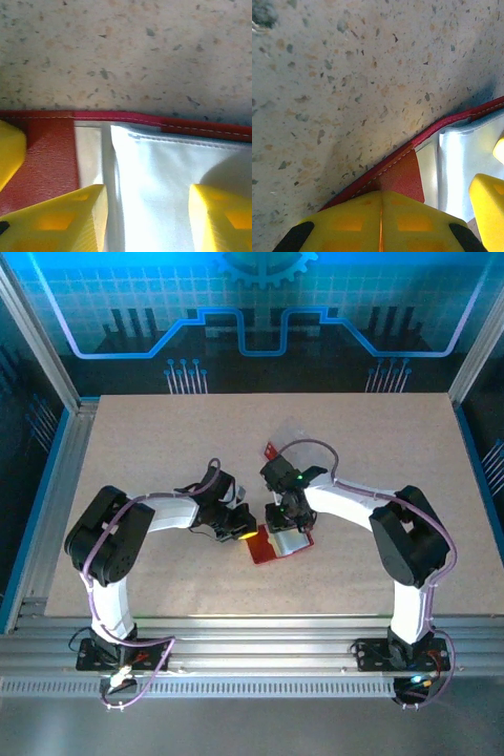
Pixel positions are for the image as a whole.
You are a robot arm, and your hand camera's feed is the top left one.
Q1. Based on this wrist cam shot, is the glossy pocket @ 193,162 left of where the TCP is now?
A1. No.

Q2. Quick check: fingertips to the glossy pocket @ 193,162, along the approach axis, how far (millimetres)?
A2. Roughly 17 millimetres.

